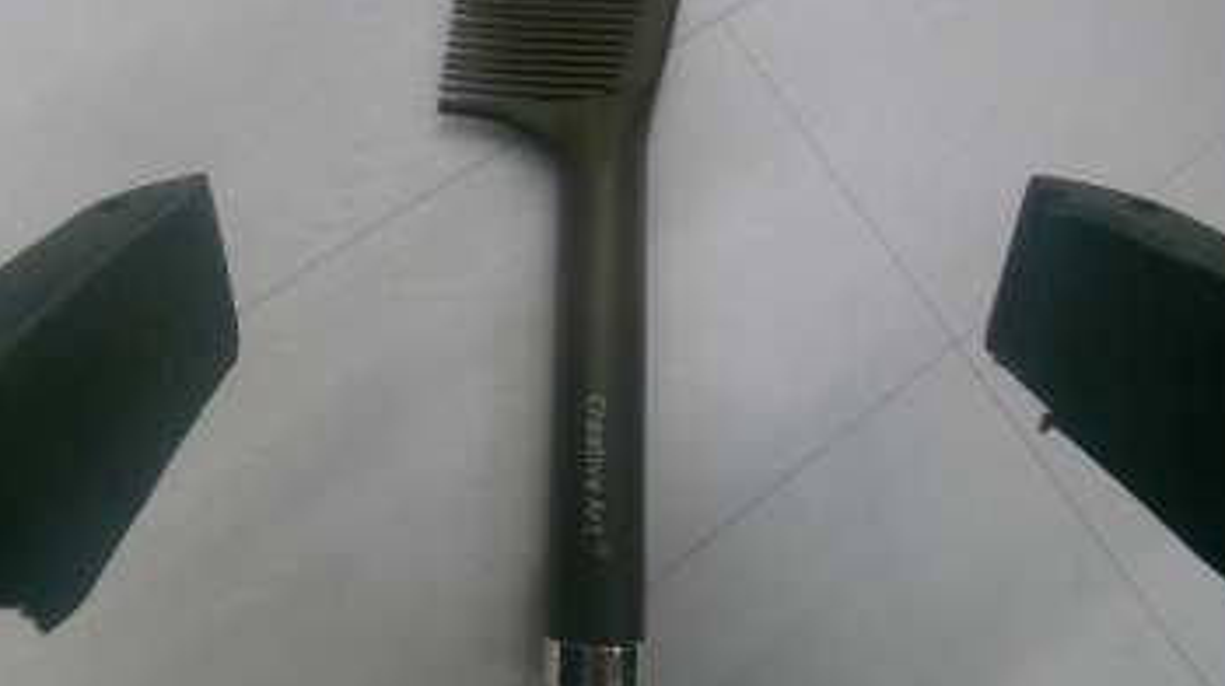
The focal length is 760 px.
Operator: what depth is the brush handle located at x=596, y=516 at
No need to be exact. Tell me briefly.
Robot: 14 cm or so.
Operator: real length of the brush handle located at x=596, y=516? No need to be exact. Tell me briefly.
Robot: Somewhere around 9 cm.
